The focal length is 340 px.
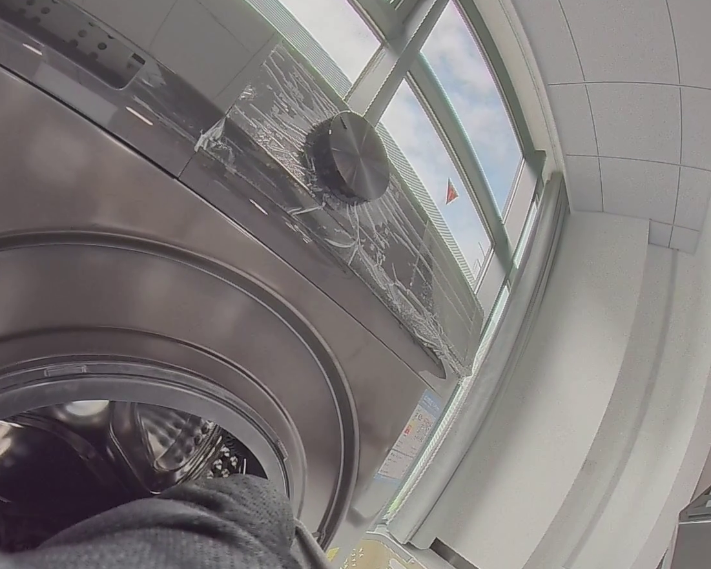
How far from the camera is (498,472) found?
1.901 meters

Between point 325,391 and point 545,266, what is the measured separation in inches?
102.41

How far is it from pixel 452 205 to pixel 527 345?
3.626 ft

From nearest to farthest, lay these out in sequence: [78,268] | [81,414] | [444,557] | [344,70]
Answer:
[78,268], [81,414], [344,70], [444,557]

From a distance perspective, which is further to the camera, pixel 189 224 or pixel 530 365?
pixel 530 365

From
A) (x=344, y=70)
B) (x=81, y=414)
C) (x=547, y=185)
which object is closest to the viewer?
(x=81, y=414)

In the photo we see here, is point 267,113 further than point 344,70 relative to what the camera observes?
No

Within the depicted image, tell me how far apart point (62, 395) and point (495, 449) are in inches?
92.57

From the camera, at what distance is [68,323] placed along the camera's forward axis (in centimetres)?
12.5

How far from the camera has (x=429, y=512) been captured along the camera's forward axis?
186.7 cm

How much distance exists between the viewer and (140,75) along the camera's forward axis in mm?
123

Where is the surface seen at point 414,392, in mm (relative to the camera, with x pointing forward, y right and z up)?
(334, 63, -106)

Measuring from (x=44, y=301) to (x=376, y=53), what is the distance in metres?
1.530

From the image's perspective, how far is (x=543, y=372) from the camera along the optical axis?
83.00 inches

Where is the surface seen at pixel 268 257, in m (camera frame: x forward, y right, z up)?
(0.192, -0.049, 0.017)

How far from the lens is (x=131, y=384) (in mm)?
144

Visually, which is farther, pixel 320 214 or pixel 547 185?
pixel 547 185

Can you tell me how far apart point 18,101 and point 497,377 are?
7.520 feet

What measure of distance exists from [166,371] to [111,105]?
0.142 m

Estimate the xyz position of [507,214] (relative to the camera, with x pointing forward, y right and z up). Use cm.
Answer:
(240.8, 108.5, 50.5)

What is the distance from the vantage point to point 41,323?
11.4 cm

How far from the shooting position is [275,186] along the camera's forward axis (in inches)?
7.21

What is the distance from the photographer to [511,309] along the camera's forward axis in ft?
7.390
